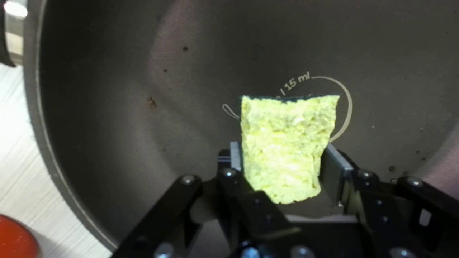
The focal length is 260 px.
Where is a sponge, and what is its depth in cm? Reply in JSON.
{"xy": [287, 125], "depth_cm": 14.7}
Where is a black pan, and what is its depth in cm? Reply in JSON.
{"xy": [141, 65], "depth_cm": 17.0}
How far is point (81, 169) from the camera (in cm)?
15.7
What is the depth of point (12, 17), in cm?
12.0
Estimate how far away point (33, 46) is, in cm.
11.1
